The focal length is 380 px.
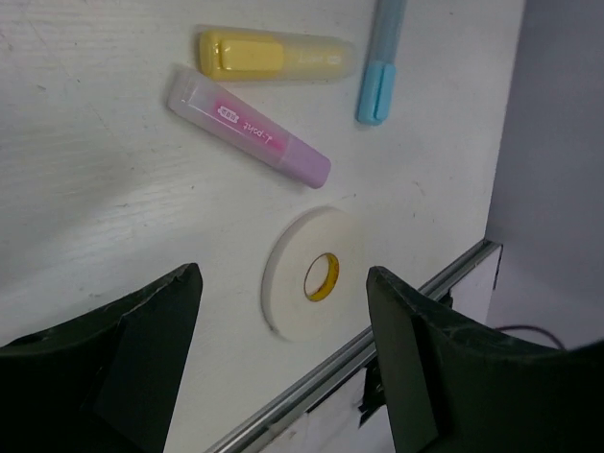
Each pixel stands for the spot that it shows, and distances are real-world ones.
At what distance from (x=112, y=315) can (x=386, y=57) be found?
0.266 m

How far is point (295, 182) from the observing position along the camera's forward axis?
0.875ft

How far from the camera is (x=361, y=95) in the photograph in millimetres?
292

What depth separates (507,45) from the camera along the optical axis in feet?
1.547

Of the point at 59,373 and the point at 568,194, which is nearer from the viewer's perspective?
the point at 59,373

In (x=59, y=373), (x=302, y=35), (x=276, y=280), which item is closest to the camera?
(x=59, y=373)

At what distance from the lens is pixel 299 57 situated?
0.221m

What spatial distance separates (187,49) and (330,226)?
0.162 meters

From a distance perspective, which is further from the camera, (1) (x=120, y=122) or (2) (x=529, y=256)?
(2) (x=529, y=256)

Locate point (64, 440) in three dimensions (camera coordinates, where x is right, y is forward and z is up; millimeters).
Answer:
(-44, 67, -39)

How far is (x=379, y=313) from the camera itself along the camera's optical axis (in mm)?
124

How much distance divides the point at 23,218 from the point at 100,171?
0.037 metres

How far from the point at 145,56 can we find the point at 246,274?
14.3 cm

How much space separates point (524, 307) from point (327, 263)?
1.747 ft

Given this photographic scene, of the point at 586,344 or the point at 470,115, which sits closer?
the point at 470,115

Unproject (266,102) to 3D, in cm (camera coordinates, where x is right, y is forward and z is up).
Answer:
(-2.2, 23.0, 7.6)

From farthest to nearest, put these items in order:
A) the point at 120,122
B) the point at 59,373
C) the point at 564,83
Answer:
1. the point at 564,83
2. the point at 120,122
3. the point at 59,373

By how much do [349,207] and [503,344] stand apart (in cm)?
25.3

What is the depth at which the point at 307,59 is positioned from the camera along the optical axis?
22.7 centimetres

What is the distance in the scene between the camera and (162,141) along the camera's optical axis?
0.625ft

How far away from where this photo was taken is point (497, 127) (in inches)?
20.47

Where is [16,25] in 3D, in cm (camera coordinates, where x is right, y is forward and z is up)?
(-10.7, 13.9, 7.5)

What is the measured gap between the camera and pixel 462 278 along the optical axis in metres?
0.568
